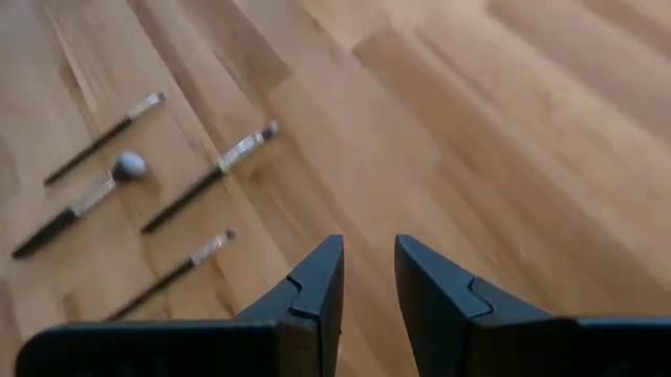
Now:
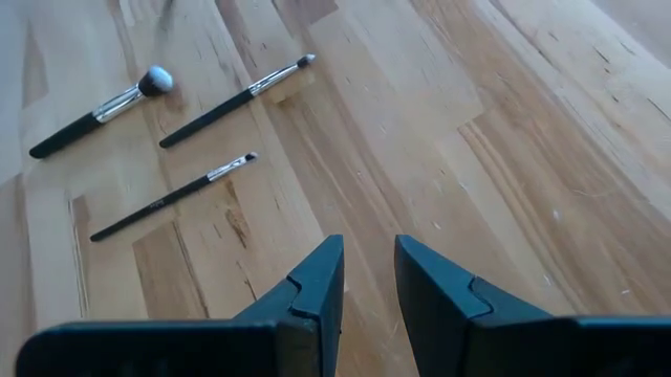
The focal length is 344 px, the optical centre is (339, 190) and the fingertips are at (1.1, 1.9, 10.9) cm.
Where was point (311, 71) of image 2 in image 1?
[276, 140]
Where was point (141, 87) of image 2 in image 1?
[114, 175]
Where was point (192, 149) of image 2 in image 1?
[173, 232]
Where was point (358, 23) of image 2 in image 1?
[313, 86]
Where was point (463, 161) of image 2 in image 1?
[431, 211]
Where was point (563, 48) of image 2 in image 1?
[507, 89]
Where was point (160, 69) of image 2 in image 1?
[131, 155]
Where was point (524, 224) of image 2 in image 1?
[496, 267]
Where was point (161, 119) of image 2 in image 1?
[139, 205]
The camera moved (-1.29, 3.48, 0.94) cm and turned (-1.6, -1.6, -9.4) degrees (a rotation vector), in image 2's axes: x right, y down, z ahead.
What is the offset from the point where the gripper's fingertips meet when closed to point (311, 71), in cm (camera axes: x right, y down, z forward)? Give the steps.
Same point in image 1: (276, 140)
Lens distortion: small
Corrected for the turn = (276, 140) rotated by (1.6, 1.6, 9.4) degrees = (295, 122)
Parallax in y = 122 - 71 = 51 px
Pixels from centre = 122 - 190 = -68 px
Depth = (focal length * move down - pixels from centre * move ahead) / parallax = (344 * 3.48 - (-68) * 0.94) / 51 = (1197.12 - (-63.92)) / 51 = 1261.04 / 51 = 24.7 cm
Right of the camera = (x - centre x) * depth / focal length = (311 - 339) * 24.7 / 344 = -2.0 cm
Down from the camera = (y - centre y) * depth / focal length = (71 - 190) * 24.7 / 344 = -8.5 cm
Offset = (right, down, depth) - fingertips = (-2.0, -8.5, 24.7) - (1.1, 1.9, 10.9) = (-3.1, -10.4, 13.8) cm
Would the fingertips close on that exact spot? no
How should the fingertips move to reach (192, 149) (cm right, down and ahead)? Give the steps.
Same point in image 1: (173, 232)
Lens distortion: small
Corrected for the turn = (173, 232) rotated by (1.6, 1.6, 9.4) degrees = (181, 195)
Parallax in y = 195 - 149 = 46 px
Pixels from centre = 195 - 190 = 5 px
Depth = (focal length * move down - pixels from centre * move ahead) / parallax = (344 * 3.48 - 5 * 0.94) / 46 = (1197.12 - 4.7) / 46 = 1192.42 / 46 = 25.9 cm
Right of the camera = (x - centre x) * depth / focal length = (192 - 339) * 25.9 / 344 = -11.1 cm
Down from the camera = (y - centre y) * depth / focal length = (149 - 190) * 25.9 / 344 = -3.1 cm
Offset = (right, down, depth) - fingertips = (-11.1, -3.1, 25.9) - (1.1, 1.9, 10.9) = (-12.2, -5.0, 15.0) cm
Would the fingertips close on that exact spot? no
